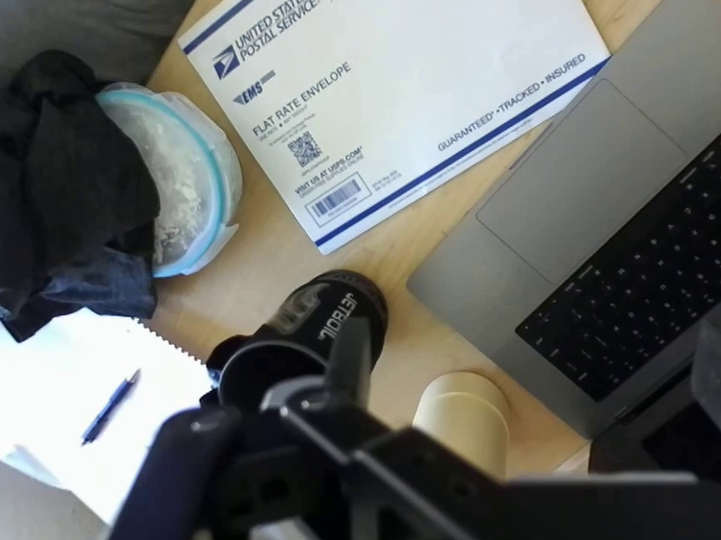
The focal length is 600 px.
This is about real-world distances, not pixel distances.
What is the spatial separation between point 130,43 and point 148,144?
0.118 meters

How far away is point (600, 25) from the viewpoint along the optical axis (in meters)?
0.477

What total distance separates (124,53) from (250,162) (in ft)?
0.488

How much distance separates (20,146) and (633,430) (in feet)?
1.955

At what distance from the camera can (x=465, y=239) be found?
562mm

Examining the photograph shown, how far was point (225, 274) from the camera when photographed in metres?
0.641

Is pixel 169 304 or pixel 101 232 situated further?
pixel 169 304

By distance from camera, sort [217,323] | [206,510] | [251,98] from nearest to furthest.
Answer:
[206,510] → [251,98] → [217,323]

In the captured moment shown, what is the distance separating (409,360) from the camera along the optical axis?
624 mm

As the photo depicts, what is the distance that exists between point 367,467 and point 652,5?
0.499 m

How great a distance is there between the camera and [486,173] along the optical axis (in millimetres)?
539

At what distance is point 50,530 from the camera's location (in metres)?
1.632

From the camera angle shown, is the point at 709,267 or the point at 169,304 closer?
the point at 709,267

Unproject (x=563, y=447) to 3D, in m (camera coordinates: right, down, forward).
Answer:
(0.213, 0.187, 0.617)

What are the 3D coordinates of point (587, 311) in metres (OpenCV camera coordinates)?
(0.213, 0.039, 0.550)

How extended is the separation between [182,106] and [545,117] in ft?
1.013

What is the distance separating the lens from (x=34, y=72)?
50.4cm

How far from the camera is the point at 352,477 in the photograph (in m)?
0.095

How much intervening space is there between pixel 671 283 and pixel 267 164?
0.388m

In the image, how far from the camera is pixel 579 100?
49.1 cm

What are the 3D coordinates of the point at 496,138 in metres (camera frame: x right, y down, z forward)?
(0.121, -0.116, 0.527)

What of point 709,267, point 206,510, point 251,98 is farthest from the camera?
point 251,98

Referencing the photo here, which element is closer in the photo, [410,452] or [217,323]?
[410,452]
